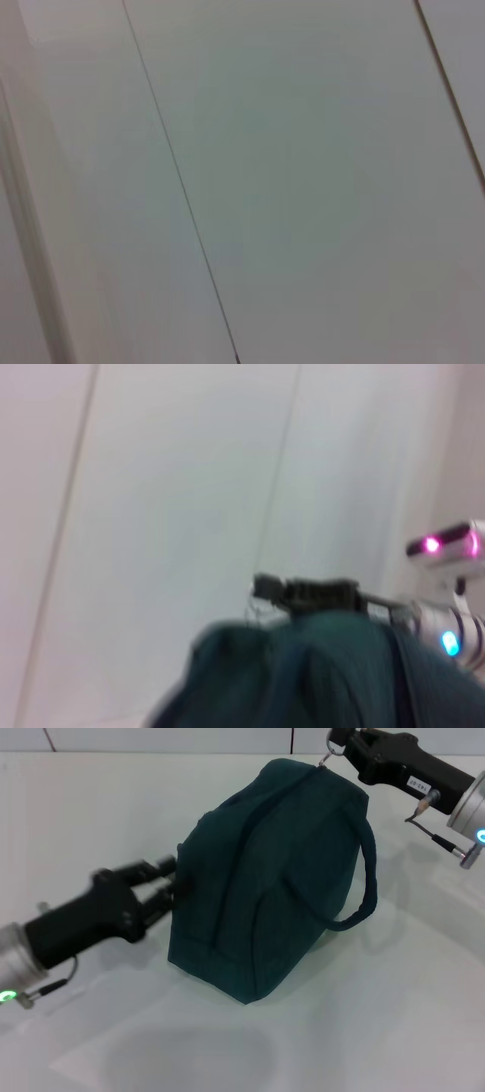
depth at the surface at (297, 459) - 78 centimeters
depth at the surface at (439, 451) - 141 centimeters
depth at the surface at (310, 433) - 79 centimeters
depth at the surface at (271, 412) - 69 centimeters
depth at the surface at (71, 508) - 46 centimeters
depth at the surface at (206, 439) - 59 centimeters
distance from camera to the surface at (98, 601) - 51 centimeters
